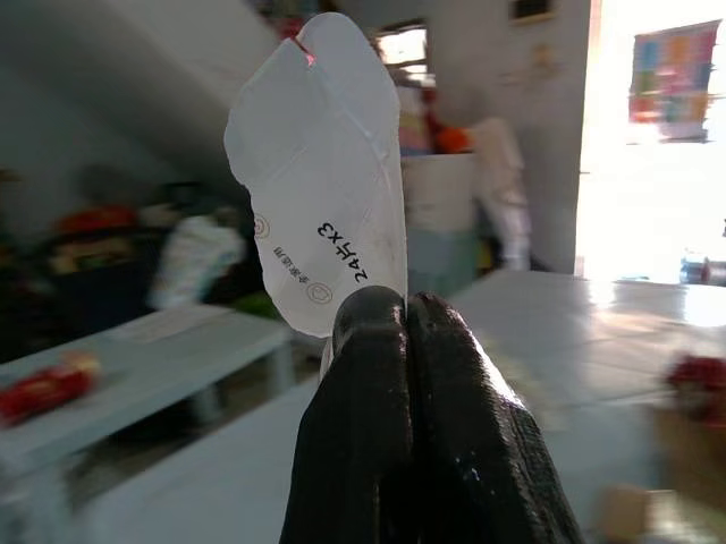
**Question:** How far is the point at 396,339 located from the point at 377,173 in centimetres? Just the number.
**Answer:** 7.1

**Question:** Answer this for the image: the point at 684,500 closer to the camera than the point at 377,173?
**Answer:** No

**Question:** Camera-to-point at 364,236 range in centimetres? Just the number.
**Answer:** 13.8

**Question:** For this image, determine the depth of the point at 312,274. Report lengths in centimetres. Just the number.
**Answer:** 14.8

